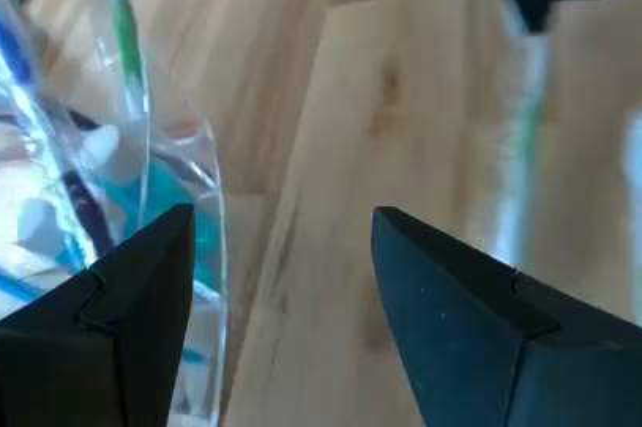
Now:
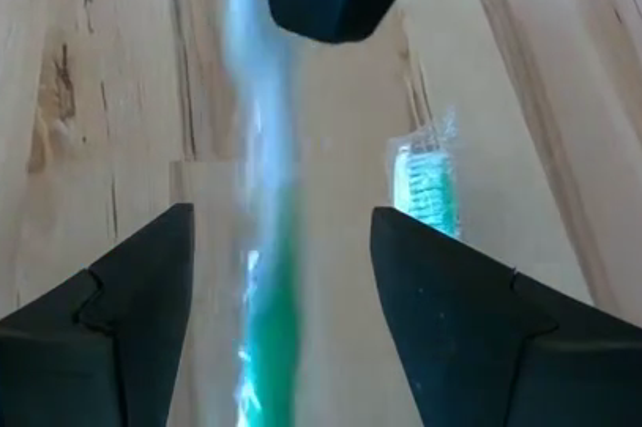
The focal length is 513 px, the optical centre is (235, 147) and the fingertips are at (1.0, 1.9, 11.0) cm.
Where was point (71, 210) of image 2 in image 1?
[394, 154]
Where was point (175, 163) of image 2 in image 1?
[461, 126]
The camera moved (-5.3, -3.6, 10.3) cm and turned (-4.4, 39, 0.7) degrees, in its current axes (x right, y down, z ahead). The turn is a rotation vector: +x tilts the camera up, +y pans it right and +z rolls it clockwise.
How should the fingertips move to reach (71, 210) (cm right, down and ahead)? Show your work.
Match in image 1: (394, 154)
Lens distortion: small
Without the rotation = (394, 154) rotated by (4.4, -39, -0.7) degrees = (30, 113)
Disparity in y = 113 − 210 = -97 px
Pixels from centre = 113 − 147 = -34 px
Depth = (focal length × move down − pixels from centre × move ahead) / disparity = (513 × (-3.6) − (-34) × 10.3) / (-97) = (-1846.8 − (-350.2)) / (-97) = -1496.6 / (-97) = 15.4 cm
Right of the camera = (x − centre x) × depth / focal length = (71 − 235) × 15.4 / 513 = -4.9 cm
Down from the camera = (y − centre y) × depth / focal length = (210 − 147) × 15.4 / 513 = 1.9 cm
From the fingertips = (right, down, depth) − fingertips = (-4.9, 1.9, 15.4) − (1.0, 1.9, 11.0) = (-5.9, 0.0, 4.4) cm
Is that point where the fingertips would close? no
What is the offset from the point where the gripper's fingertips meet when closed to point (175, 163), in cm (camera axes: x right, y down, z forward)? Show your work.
Match in image 1: (461, 126)
Lens distortion: small
Without the rotation = (461, 126) rotated by (4.4, -39, -0.7) degrees = (95, 86)
Disparity in x = 95 − 175 = -80 px
Pixels from centre = 95 − 235 = -140 px
Depth = (focal length × move right − pixels from centre × move ahead) / disparity = (513 × (-5.3) − (-140) × 10.3) / (-80) = (-2718.9 − (-1442)) / (-80) = -1276.9 / (-80) = 16.0 cm
Right of the camera = (x − centre x) × depth / focal length = (175 − 235) × 16.0 / 513 = -1.9 cm
Down from the camera = (y − centre y) × depth / focal length = (163 − 147) × 16.0 / 513 = 0.5 cm
From the fingertips = (right, down, depth) − fingertips = (-1.9, 0.5, 16.0) − (1.0, 1.9, 11.0) = (-2.9, -1.4, 5.0) cm
Is that point where the fingertips would close? no
